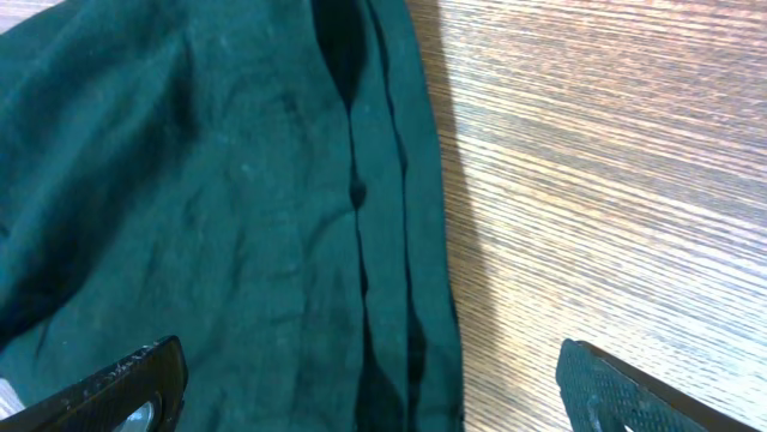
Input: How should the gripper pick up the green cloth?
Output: Pinch a raised fold or an edge gently between the fingers and lift slowly.
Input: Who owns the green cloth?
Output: Can't tell from the photo.
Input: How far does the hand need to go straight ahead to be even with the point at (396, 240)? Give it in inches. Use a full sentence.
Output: Along the tool axis, the point at (396, 240) sits beyond the tool tip by 3.0 inches.
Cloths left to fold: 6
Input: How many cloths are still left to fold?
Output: There are 6 cloths left to fold.
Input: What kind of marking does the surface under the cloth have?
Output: It has streaky wood grain lines in brown and pale tones.
